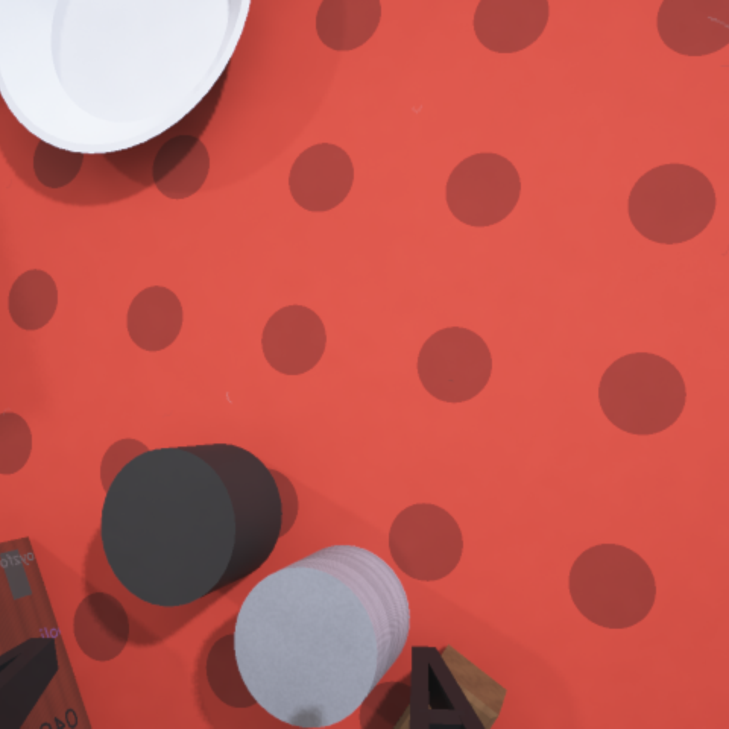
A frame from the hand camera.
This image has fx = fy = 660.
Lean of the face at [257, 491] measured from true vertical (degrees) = 0°
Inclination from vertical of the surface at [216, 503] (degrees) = 90°
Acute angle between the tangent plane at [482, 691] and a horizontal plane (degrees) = 89°
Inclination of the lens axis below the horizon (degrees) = 70°
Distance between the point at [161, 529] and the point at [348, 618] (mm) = 51 mm
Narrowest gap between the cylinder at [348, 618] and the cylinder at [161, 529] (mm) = 8 mm
